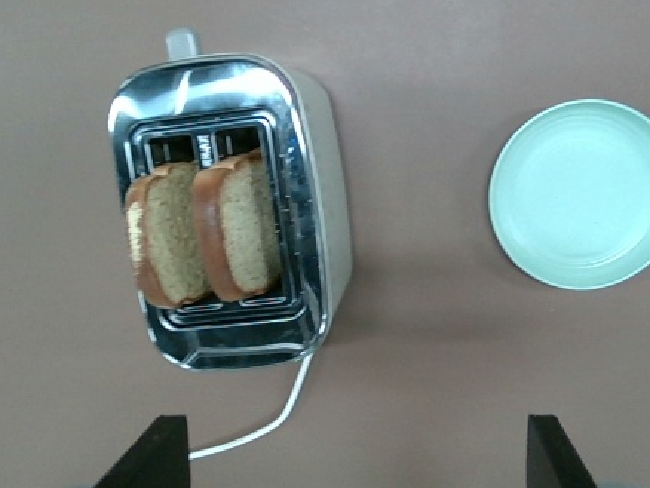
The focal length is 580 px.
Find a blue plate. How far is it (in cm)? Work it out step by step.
Position in the image: (588, 189)
Opposite edges: (586, 100), (586, 288)
Size in pixels = 288 − 100 = 188 px
Physical size ≈ 19.8 cm
Depth = focal length × physical size ÷ size in pixels = 580 × 19.8 ÷ 188 = 61.1 cm
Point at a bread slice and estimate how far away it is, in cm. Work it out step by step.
Position in the image: (159, 202)
Opposite edges: (159, 167), (172, 307)
Size in pixels = √((172 − 159)² + (307 − 167)²) = 141 px
Physical size ≈ 10.5 cm
Depth = focal length × physical size ÷ size in pixels = 580 × 10.5 ÷ 141 = 43.2 cm
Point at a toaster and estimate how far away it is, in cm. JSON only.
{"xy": [199, 107], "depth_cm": 43.1}
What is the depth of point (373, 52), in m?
0.598
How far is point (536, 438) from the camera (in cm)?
15.0
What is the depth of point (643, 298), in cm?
63.1
